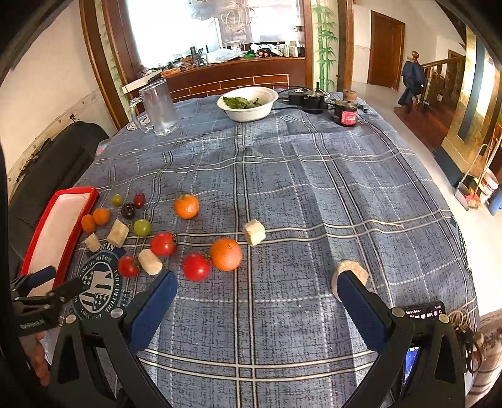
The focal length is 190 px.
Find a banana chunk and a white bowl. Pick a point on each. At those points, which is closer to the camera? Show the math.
Banana chunk: at (253, 230), depth ≈ 21.6 cm
White bowl: at (265, 95), depth ≈ 43.4 cm
Comparison: 21.6 < 43.4
Closer to the camera: banana chunk
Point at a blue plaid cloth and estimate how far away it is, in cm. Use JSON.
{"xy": [264, 335], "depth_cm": 16.3}
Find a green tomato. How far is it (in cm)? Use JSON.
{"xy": [141, 225], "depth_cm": 24.2}
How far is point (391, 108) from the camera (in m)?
2.291
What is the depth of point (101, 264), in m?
0.227
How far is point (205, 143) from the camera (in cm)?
35.9
